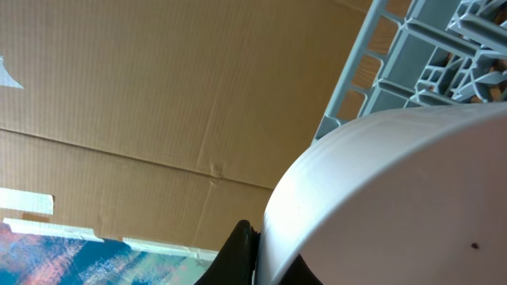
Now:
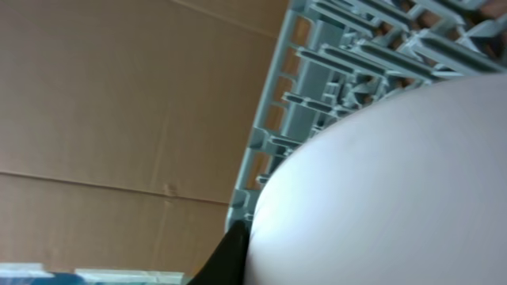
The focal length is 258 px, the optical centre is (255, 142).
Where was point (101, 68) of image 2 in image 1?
[152, 36]
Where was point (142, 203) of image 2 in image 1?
[187, 181]
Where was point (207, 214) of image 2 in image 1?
[251, 197]
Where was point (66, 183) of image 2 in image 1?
[116, 155]
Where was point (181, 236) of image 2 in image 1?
[224, 217]
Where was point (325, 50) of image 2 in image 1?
[463, 22]
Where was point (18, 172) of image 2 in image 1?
[72, 142]
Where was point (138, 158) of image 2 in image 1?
[185, 136]
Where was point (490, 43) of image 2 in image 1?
out of view
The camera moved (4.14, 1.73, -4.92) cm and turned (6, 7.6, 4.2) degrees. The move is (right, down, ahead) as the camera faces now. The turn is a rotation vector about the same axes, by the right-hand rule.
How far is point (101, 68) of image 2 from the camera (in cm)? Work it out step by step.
Same point in image 1: (152, 36)
Lens distortion: small
Without the rotation = (152, 36) rotated by (-6, -7.6, -4.2) degrees = (108, 70)
Shift in x = 108 - 101 = 7 px, too small to triangulate
Depth by eye: about 45.7 cm
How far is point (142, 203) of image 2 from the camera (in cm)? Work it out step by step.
Same point in image 1: (187, 181)
Lens distortion: small
Without the rotation = (187, 181) rotated by (-6, -7.6, -4.2) degrees = (151, 218)
Shift in y = 218 - 203 = 15 px
Pixels from centre = 218 - 142 = 76 px
Depth = (focal length * move down - pixels from centre * move ahead) / shift = (258 * 1.73 - 76 * (-4.92)) / 15 = (446.34 - (-373.92)) / 15 = 820.26 / 15 = 54.7 cm
